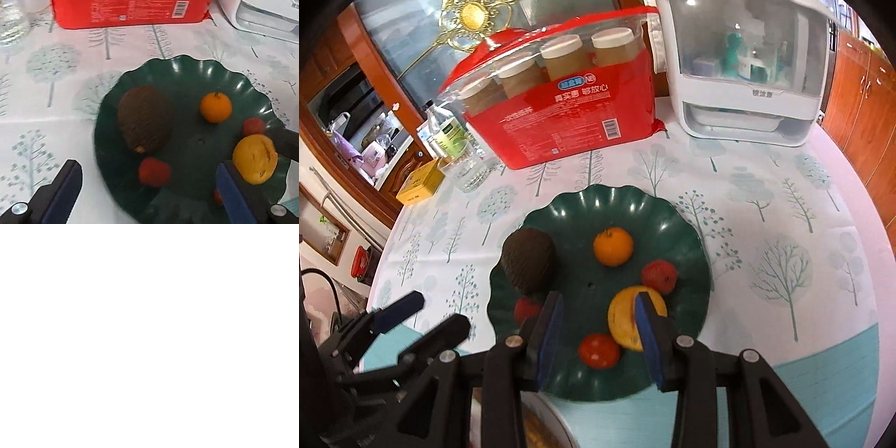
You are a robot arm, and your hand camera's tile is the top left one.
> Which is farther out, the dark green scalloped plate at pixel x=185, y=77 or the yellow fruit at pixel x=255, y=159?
Probably the dark green scalloped plate.
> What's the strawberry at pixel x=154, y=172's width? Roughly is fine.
That'd be about 3 centimetres.
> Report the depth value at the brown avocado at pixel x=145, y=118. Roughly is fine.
About 22 centimetres from the camera.
